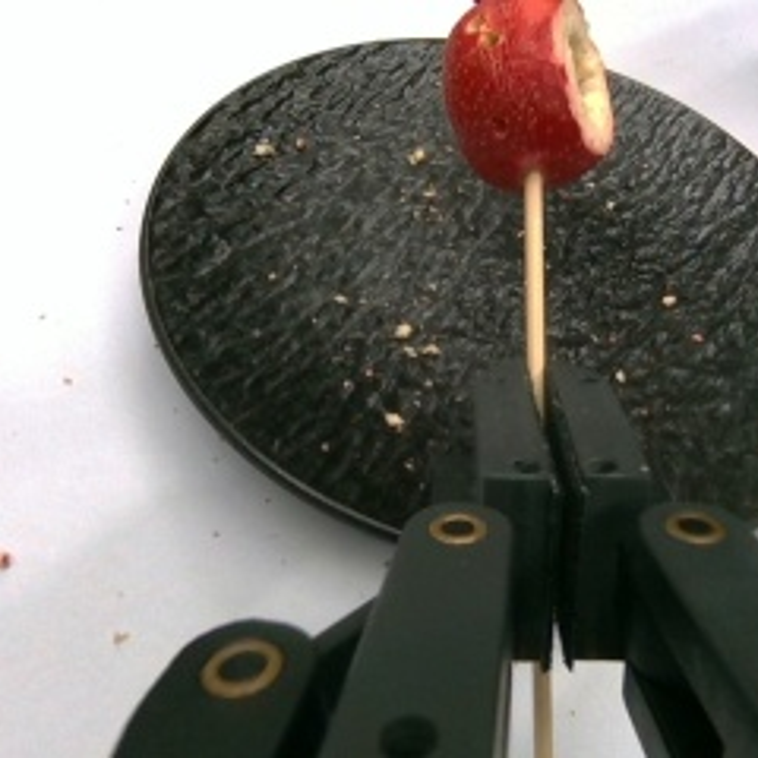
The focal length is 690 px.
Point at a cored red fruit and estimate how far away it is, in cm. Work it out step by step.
Position in the image: (525, 86)
Opposite edges: (446, 101), (606, 83)
Span in pixels = sqrt((606 - 446)^2 + (101 - 83)^2) = 161 px
Real span ≈ 2.4 cm
Distance from the camera = focal length * real span / span in pixels = 690 * 2.4 / 161 = 10.3 cm
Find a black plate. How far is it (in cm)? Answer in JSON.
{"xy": [333, 238], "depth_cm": 20.4}
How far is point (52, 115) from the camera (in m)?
0.232
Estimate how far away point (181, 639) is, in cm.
14.4
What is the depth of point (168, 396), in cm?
17.7
